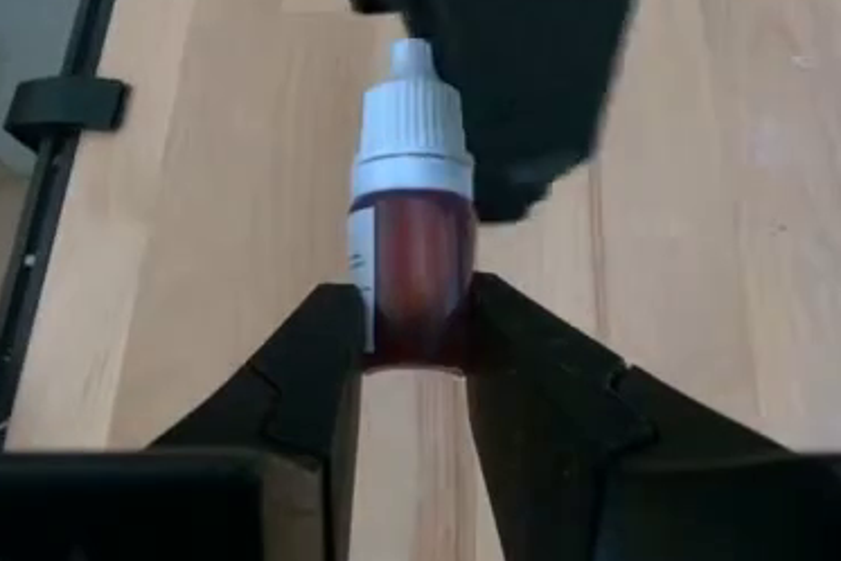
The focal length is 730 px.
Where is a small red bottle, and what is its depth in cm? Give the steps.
Position in the image: (413, 219)
Opposite edges: (352, 203), (470, 203)
Size in pixels = 470 − 352 = 118 px
Real size ≈ 1.6 cm
Distance = focal length × real size / size in pixels = 730 × 1.6 / 118 = 9.9 cm
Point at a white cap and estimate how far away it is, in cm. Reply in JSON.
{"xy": [413, 158], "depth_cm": 9.7}
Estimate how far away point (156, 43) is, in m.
0.347
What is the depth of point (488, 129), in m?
0.091
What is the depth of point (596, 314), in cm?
26.2
